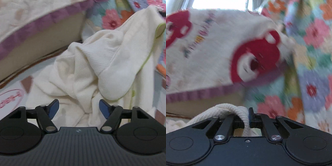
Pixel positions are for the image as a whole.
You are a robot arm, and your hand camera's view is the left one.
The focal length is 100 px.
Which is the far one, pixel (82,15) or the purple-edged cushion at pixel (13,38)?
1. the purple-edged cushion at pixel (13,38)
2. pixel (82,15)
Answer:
2
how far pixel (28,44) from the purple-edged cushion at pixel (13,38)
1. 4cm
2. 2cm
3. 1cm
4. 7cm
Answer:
4
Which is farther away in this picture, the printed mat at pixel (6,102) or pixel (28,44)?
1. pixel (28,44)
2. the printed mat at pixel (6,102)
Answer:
1
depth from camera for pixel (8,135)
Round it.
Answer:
4cm.
